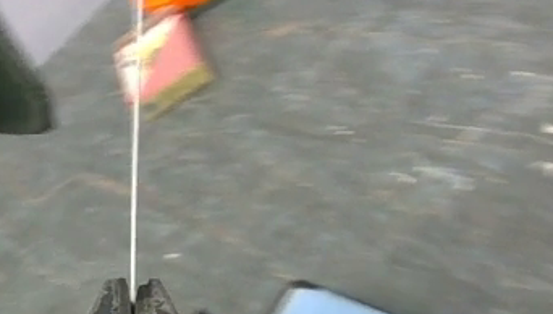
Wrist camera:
how far away is the surface at (364, 50) from the camera in this shot
Use mm. Answer: roughly 486 millimetres
Say the depth of the surface at (502, 149). Use mm. Answer: roughly 386 millimetres
What depth would a depth sensor at the camera report for the surface at (537, 57), in mm? Answer: roughly 415 millimetres
Let me know the depth of the surface at (450, 118). Use mm. Answer: roughly 415 millimetres
Based on this photo, what's the distance between the surface at (204, 253) and the surface at (429, 165), in mm? Answer: roughly 141 millimetres
Estimate how far from the lens the surface at (204, 253) is. Use mm. Answer: roughly 434 millimetres
